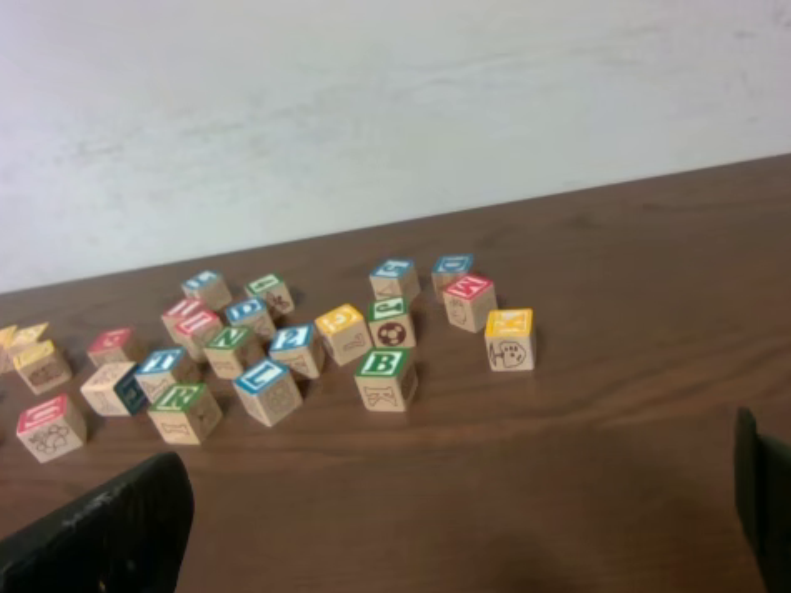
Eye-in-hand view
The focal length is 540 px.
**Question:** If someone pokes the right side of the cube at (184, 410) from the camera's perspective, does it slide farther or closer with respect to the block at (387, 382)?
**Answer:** Farther

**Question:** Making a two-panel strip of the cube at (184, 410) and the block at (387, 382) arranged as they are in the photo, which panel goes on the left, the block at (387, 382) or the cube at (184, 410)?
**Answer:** The cube

